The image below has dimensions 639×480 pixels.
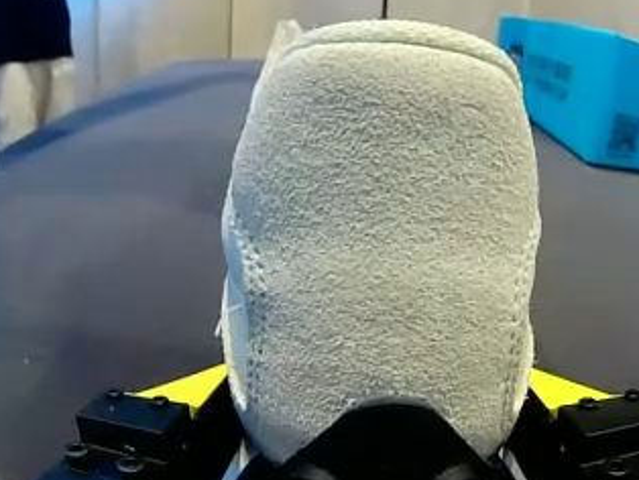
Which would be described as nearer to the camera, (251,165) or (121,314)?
(251,165)

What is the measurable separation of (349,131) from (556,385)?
0.083 m

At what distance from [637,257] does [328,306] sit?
25.0 centimetres

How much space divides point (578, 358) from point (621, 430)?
0.108m

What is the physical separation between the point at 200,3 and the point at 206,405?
207.2 centimetres

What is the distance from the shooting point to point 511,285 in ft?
0.278

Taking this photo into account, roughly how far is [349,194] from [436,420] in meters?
0.048

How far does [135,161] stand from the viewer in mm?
346

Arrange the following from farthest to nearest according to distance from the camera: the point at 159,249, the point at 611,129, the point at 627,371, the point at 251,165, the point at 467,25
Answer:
the point at 467,25 > the point at 611,129 > the point at 159,249 > the point at 627,371 > the point at 251,165

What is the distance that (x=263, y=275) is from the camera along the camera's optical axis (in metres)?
0.089

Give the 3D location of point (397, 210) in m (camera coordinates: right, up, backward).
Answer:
(0.016, 0.006, -0.084)

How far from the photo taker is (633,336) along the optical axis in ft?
0.542

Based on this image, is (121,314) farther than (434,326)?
Yes

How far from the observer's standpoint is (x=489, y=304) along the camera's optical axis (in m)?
0.084

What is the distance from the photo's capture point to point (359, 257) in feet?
0.280

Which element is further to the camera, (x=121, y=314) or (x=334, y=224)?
(x=121, y=314)

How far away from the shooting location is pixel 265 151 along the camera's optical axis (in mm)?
89

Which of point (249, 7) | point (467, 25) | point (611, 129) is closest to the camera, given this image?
point (611, 129)

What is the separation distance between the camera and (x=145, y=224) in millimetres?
255

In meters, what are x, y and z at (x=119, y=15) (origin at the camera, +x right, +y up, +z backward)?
(-0.983, 1.024, -1.664)

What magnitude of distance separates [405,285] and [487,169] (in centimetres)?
3.0

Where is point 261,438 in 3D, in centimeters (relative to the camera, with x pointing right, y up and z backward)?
(-1.4, -4.6, -9.1)

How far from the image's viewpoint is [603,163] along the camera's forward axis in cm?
36.8
